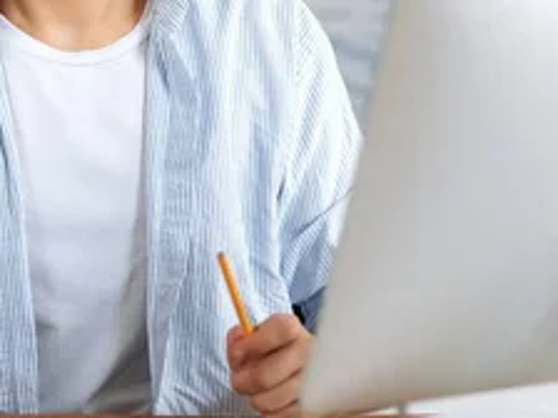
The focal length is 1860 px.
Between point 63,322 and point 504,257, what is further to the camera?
point 63,322

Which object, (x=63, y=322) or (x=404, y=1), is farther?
(x=63, y=322)

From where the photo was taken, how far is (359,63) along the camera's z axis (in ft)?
9.91

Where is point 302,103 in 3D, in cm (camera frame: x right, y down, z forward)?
(3, -13, 220)

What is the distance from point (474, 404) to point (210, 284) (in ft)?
3.40

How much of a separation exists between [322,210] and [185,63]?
24 cm

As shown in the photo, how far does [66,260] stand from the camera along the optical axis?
2.13m

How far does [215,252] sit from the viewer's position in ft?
6.89

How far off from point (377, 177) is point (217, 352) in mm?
899

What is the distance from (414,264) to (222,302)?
84 cm

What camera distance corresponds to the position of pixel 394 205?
4.08 feet

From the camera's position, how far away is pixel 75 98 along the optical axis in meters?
2.16

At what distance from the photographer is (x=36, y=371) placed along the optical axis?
81.1 inches

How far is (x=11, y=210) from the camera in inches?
81.8

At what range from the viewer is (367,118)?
1201mm

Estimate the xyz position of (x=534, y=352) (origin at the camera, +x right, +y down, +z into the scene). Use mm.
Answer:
(188, 105, 1396)

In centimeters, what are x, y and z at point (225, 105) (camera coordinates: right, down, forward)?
(-6, -12, 214)

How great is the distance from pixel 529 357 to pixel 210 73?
84 cm

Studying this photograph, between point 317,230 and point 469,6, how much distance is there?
3.27 ft

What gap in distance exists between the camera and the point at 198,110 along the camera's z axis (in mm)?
2144
